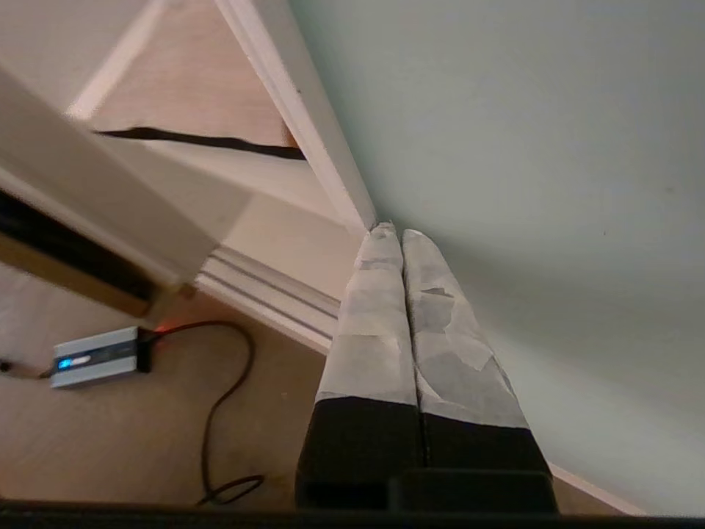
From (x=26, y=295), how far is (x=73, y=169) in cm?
66.9

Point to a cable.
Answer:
[218,402]

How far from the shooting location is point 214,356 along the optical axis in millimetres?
1012

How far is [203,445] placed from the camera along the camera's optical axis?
0.94 m

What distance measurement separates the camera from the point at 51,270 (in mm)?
836

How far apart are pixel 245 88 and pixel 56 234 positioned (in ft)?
2.16

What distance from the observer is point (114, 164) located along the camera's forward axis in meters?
0.74

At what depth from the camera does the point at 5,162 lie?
0.61 metres

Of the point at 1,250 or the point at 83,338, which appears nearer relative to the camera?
the point at 1,250

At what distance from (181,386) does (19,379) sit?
1.339 feet

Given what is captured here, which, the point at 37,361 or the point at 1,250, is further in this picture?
the point at 37,361

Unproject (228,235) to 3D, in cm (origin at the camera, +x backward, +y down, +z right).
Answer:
(-101.3, -6.2, -26.6)

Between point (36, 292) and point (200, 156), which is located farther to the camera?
point (36, 292)

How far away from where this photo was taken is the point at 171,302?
1081 millimetres

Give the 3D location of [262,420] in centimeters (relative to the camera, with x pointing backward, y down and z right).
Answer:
(-93.7, 31.1, -17.9)

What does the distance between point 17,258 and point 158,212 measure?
23.6 cm

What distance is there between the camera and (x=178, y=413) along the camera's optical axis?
3.202ft

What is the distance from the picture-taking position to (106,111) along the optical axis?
0.46 m
